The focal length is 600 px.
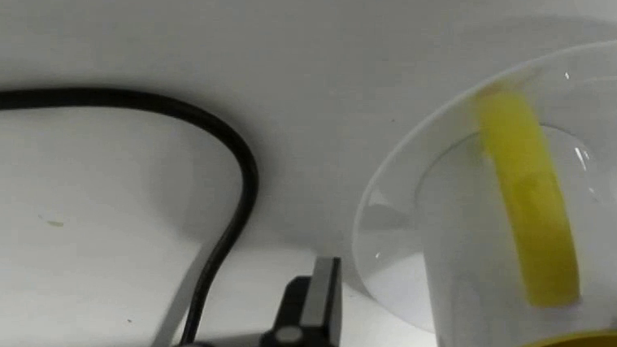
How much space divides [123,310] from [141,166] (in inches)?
3.99

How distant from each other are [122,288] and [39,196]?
0.215 ft

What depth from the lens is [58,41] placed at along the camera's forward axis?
0.678 ft

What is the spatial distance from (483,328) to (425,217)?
2.68 inches

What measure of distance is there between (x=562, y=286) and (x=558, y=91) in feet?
0.285

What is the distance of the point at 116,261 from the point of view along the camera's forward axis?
0.283 m

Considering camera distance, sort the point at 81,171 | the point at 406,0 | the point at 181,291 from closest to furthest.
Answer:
the point at 406,0 → the point at 81,171 → the point at 181,291

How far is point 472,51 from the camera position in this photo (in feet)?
0.671

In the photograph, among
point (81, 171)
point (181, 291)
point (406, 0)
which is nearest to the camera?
point (406, 0)

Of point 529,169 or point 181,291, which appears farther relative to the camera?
point 181,291

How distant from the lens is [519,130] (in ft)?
0.540

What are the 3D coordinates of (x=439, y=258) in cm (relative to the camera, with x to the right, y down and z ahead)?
(4.6, 3.0, 20.5)

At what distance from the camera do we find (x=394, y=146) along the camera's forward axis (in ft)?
0.767

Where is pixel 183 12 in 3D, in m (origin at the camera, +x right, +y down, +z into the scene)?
(-0.038, -0.050, 0.198)

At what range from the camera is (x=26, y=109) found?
8.66 inches

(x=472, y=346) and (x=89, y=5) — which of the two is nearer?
(x=472, y=346)

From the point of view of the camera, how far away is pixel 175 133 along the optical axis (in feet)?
0.759

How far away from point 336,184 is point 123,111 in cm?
8.4

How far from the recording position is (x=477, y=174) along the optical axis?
20.7cm

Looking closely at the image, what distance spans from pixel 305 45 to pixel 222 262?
11.5cm

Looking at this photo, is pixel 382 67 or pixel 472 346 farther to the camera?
pixel 382 67

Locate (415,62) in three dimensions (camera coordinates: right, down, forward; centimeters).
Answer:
(3.8, -3.9, 20.8)

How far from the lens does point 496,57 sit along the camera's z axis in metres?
0.206
